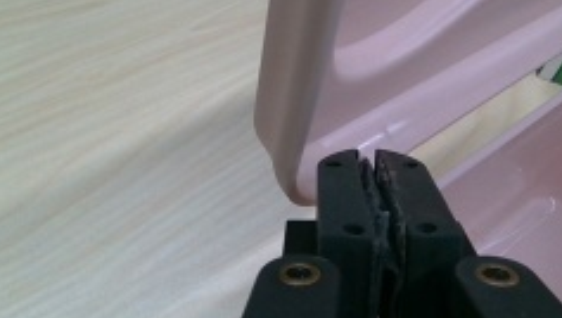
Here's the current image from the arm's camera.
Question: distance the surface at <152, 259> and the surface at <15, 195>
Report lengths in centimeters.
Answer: 7.9

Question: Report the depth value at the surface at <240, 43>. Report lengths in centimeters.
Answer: 36.0

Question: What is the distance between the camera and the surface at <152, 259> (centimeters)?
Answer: 25.3

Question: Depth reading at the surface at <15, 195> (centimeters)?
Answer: 26.8

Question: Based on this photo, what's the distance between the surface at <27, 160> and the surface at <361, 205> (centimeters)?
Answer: 24.4

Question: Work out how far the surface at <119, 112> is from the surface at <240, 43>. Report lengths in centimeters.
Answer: 9.9

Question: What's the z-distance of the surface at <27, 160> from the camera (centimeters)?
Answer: 28.2

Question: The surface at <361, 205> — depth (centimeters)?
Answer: 8.8

